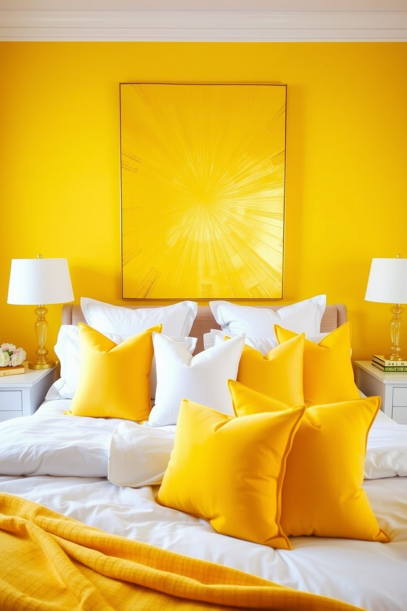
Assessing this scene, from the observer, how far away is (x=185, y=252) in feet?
10.9

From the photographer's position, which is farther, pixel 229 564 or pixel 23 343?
pixel 23 343

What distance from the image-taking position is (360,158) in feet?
10.8

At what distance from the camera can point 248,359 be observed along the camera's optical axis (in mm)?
2340

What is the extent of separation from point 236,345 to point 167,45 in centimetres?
217

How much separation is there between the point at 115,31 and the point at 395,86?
1.92 metres

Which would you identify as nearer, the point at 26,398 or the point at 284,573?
the point at 284,573

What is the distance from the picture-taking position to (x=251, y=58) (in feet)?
10.6

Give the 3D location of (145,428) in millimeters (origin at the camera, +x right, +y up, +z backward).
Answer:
(-225, -474, -1851)

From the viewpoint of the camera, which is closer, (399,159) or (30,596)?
(30,596)

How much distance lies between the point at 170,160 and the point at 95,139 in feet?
1.75

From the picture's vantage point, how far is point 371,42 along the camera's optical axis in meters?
3.22

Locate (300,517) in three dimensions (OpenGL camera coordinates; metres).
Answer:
(0.28, -0.60, -1.37)

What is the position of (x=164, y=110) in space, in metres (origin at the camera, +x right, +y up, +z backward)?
(-0.26, 1.30, -3.22)

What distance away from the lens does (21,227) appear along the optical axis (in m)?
3.30

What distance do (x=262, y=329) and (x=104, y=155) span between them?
161 centimetres

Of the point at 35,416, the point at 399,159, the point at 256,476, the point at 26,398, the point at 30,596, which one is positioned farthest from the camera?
the point at 399,159

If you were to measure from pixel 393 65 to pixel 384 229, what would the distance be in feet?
3.60

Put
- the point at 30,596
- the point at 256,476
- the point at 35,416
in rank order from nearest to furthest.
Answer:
the point at 30,596 → the point at 256,476 → the point at 35,416

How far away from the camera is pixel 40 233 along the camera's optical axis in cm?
331

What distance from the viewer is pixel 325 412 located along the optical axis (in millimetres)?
1466

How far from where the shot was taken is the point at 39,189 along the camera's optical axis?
3.29m

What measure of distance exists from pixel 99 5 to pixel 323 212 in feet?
6.50
